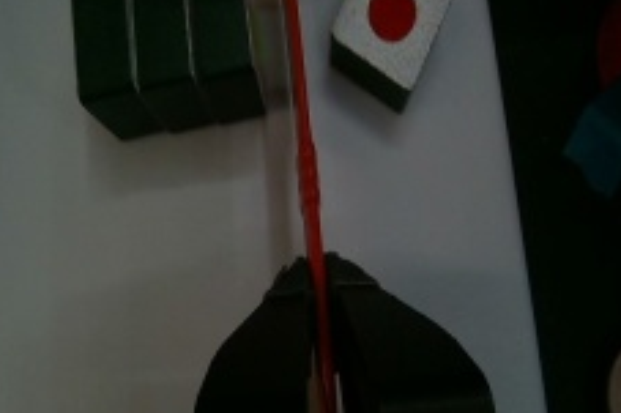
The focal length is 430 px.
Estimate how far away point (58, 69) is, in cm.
20.2
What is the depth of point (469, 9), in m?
0.196
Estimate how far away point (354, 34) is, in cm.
17.4
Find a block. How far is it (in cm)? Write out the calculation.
Pixel: (384, 31)
Edge pixels: (343, 3), (429, 45)
Size in the image = √((429 - 343)² + (45 - 3)²) = 96 px
Actual size ≈ 3.7 cm
Distance from the camera = focal length × actual size / size in the image = 430 × 3.7 / 96 = 16.6 cm
